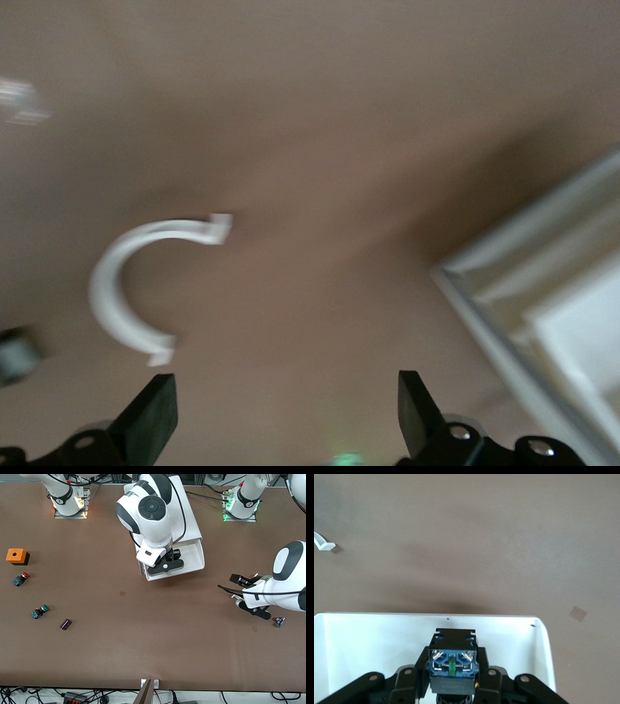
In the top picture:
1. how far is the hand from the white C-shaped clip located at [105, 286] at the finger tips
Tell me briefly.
The white C-shaped clip located at [105, 286] is 309 millimetres away.
